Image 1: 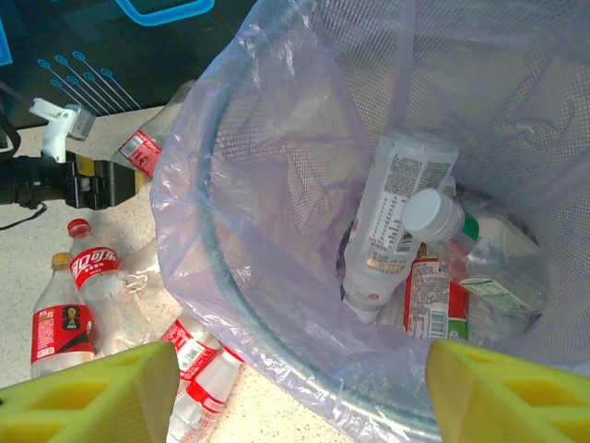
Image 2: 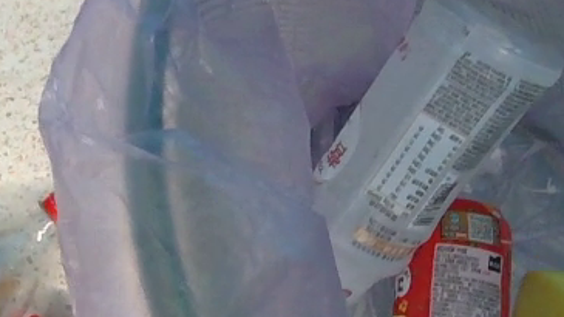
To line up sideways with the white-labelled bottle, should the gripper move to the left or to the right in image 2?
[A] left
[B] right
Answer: B
